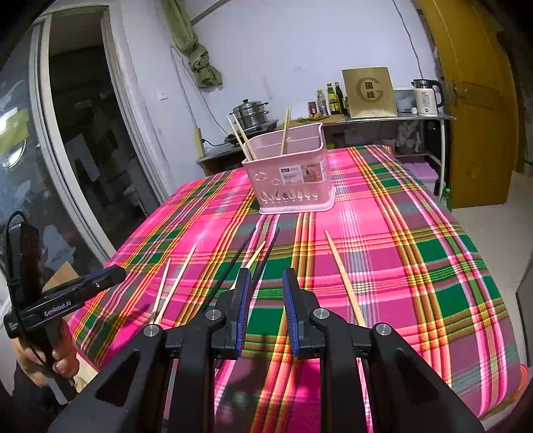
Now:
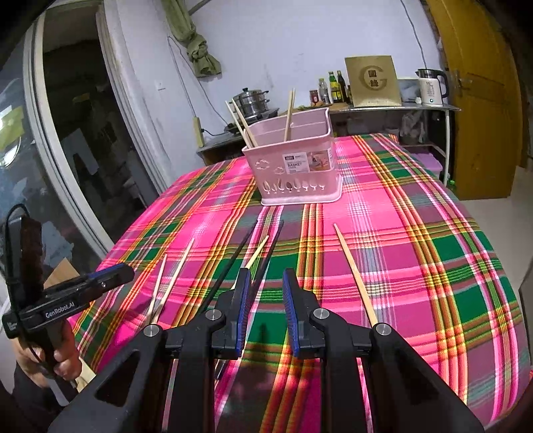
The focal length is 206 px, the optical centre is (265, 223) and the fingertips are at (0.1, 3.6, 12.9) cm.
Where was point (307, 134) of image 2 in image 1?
[301, 148]
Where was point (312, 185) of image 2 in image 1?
[306, 195]
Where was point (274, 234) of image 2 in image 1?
[271, 239]
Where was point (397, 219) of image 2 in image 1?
[384, 225]
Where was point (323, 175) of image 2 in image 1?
[316, 186]
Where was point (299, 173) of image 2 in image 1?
[294, 184]
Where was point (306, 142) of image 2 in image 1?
[300, 155]
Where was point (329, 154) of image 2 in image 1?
[321, 166]
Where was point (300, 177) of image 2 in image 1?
[295, 187]
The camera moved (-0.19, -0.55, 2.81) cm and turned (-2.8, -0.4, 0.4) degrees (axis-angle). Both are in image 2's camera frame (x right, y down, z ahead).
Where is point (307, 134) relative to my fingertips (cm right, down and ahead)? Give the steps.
In image 1: (301, 148)
Lens distortion: small
Corrected for the turn = (301, 148) rotated by (2.8, 0.4, -0.4) degrees = (303, 136)
Disparity in x = 303 - 307 = -4 px, too small to triangulate
Depth by eye ≈ 30.6 cm
Right of the camera ≈ 6.8 cm
Down from the camera ≈ -14.4 cm
Offset = (right, down, depth) - fingertips = (6.8, -14.4, 30.6) - (0.1, 3.6, 12.9) = (6.7, -18.0, 17.7) cm
Is that point where the fingertips would close? no
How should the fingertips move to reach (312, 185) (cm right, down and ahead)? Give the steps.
In image 1: (306, 195)
Lens distortion: small
Corrected for the turn = (306, 195) rotated by (2.8, 0.4, -0.4) degrees = (308, 184)
Disparity in x = 308 - 312 = -4 px, too small to triangulate
Depth by eye ≈ 31.8 cm
Right of the camera ≈ 7.5 cm
Down from the camera ≈ -6.0 cm
Offset = (right, down, depth) - fingertips = (7.5, -6.0, 31.8) - (0.1, 3.6, 12.9) = (7.4, -9.6, 18.9) cm
Is that point where the fingertips would close? no
